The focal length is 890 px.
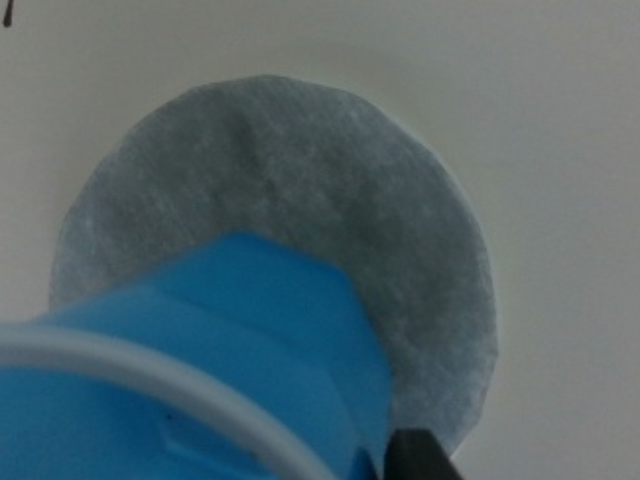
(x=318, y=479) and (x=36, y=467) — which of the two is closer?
(x=318, y=479)

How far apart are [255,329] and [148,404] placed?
0.085 feet

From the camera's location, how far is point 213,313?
6.81 inches

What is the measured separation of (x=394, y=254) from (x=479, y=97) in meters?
0.03

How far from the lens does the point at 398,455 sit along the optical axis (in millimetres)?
111

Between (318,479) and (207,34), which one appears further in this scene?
(207,34)

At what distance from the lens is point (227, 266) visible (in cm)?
17.9

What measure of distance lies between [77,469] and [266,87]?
8.1 centimetres

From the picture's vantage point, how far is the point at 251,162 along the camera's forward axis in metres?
0.18

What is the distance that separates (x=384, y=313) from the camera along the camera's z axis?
0.576 ft

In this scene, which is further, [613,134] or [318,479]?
[613,134]

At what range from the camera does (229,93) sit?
0.586ft

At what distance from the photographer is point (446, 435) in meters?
0.17

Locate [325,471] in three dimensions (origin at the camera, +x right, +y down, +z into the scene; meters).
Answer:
(0.001, 0.026, 0.101)

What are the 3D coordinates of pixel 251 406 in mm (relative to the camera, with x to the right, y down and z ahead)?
(-12, 29, 156)

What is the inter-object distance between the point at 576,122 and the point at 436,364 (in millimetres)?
53

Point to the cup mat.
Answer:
(282, 181)

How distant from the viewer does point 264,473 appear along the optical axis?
0.548 ft
